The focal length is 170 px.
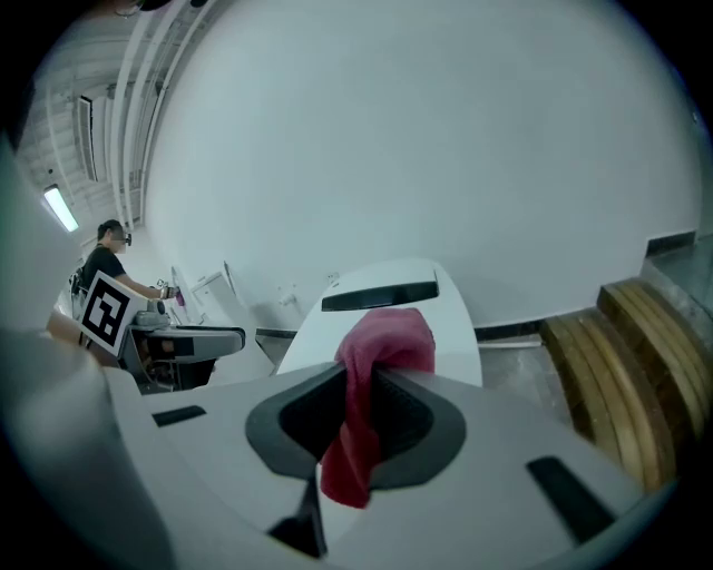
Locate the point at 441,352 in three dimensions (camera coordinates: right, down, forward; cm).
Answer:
(12.9, 10.9, 23.5)

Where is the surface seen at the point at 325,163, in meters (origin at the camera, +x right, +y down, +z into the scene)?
(-0.125, -0.453, 0.555)

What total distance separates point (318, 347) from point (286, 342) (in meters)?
1.087

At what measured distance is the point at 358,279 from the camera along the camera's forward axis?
48.3 centimetres

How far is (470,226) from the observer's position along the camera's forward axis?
0.496 metres

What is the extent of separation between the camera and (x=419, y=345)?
10.5 cm

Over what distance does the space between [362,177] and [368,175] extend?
0.022 m

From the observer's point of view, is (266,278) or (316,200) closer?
(316,200)

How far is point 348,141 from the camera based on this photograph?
0.492 m

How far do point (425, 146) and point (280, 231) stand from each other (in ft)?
2.372

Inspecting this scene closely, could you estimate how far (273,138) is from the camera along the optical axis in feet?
1.827

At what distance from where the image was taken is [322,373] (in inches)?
3.37

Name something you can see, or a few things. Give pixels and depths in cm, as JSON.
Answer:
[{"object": "cloth", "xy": [368, 391], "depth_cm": 9.4}, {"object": "lid", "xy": [384, 276], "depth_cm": 44.5}]

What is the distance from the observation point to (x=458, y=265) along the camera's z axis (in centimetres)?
57.5

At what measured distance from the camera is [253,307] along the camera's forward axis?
49.16 inches

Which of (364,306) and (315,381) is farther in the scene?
(364,306)

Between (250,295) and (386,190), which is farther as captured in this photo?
(250,295)

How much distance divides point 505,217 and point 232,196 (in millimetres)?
1306
